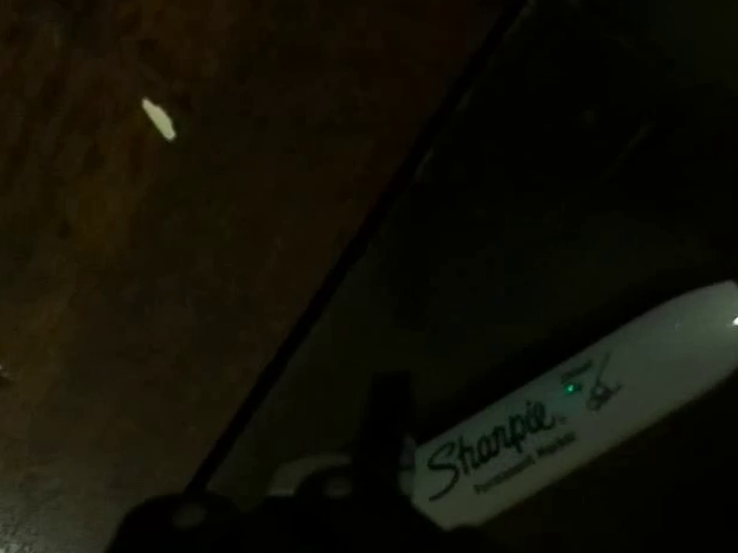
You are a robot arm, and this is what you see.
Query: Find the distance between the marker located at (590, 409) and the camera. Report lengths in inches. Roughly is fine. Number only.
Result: 7
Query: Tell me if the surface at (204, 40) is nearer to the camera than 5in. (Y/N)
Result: N
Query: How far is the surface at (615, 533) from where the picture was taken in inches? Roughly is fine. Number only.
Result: 8
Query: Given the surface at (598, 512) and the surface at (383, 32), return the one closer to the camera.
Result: surface at (383, 32)
